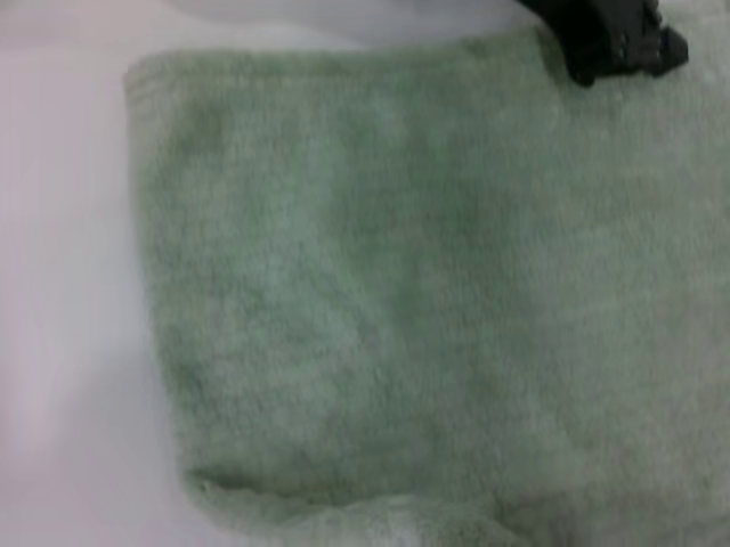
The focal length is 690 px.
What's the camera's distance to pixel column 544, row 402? 304 mm
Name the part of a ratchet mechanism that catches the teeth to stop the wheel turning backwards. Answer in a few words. The pawl
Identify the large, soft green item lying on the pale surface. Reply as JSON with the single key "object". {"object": "towel"}
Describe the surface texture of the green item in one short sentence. It has a soft, slightly fuzzy texture with faint fine lines running across it.
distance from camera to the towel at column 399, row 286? 309 mm
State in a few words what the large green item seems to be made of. Soft woven fabric
